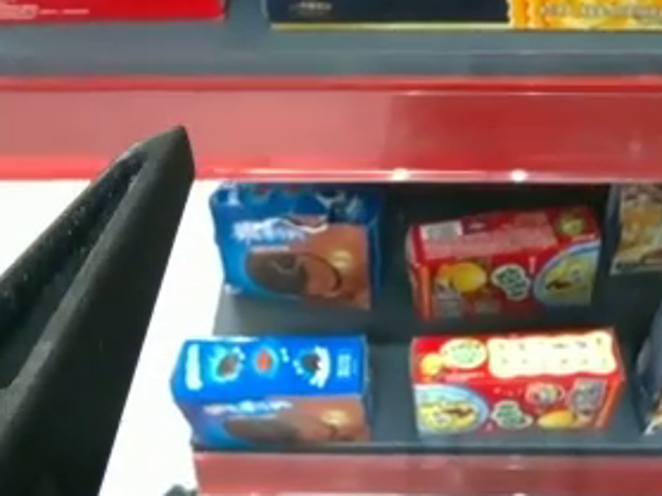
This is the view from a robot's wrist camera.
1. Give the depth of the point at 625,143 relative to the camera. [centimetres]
22.4cm.
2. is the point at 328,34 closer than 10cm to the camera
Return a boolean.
False
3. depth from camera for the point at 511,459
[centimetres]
50.4cm.
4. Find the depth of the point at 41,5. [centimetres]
25.3cm.
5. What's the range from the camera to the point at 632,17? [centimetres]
21.7cm.
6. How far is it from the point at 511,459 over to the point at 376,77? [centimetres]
35.0cm.
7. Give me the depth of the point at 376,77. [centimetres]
22.8cm.
